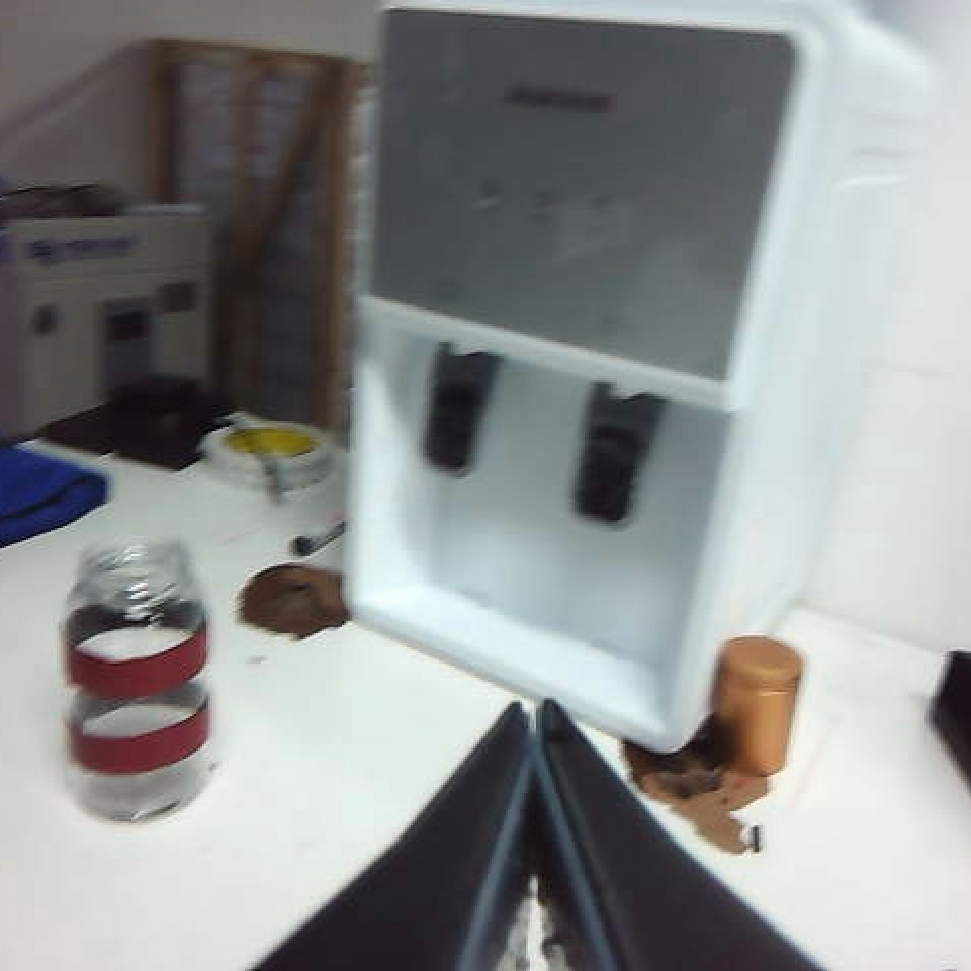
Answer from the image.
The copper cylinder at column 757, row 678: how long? 0.078 m
